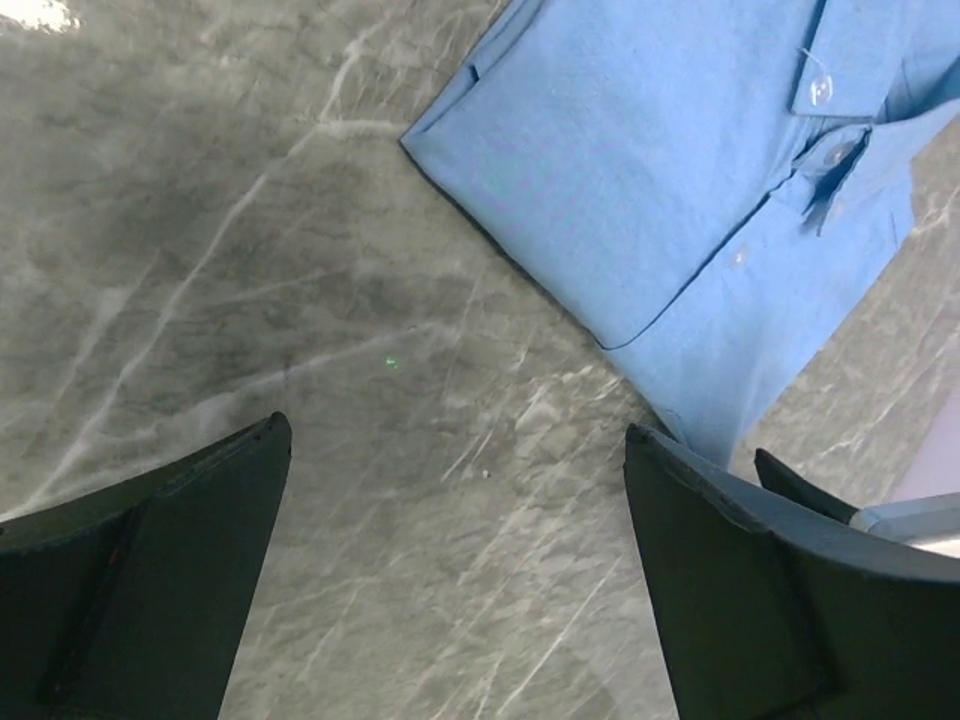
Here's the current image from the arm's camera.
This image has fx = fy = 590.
Determine if the blue cloth at pixel (692, 165) is positioned left of the end effector. Answer: No.
How far ahead of the fingertips, along the approach axis, is the blue cloth at pixel (692, 165)? I need it in inches. Answer: 4.8 in more.
